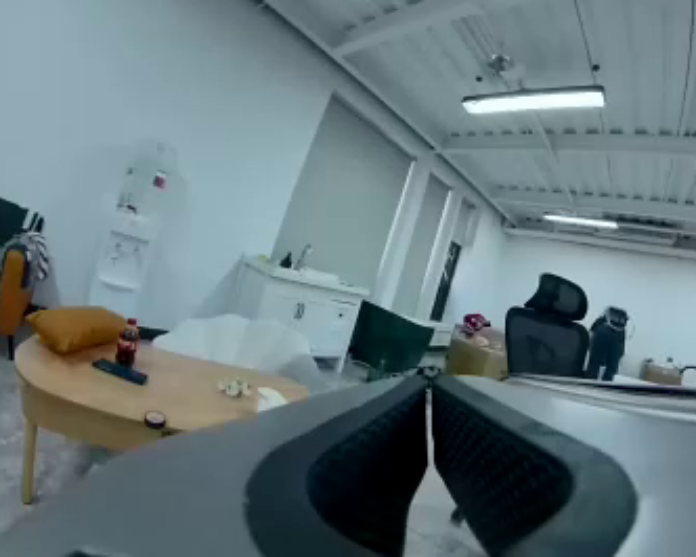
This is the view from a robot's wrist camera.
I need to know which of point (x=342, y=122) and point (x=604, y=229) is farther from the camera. point (x=604, y=229)
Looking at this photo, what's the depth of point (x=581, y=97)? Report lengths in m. 1.49
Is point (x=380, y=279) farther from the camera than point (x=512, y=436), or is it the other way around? point (x=380, y=279)
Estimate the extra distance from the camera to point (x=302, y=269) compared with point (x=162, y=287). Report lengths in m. 0.65
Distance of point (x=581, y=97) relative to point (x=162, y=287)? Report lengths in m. 3.19
